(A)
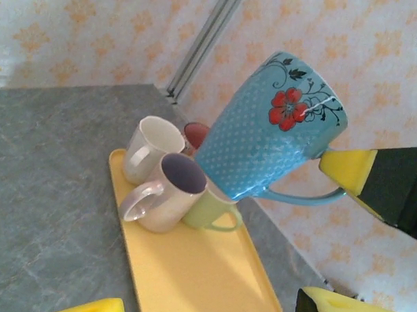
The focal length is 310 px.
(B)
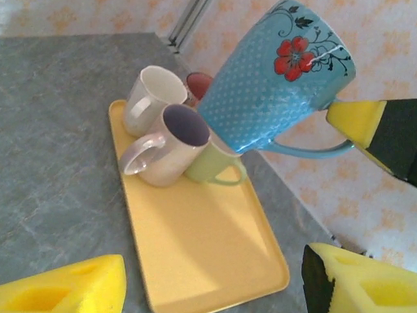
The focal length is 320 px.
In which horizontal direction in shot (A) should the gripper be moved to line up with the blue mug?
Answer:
right
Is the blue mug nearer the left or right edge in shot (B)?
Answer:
right
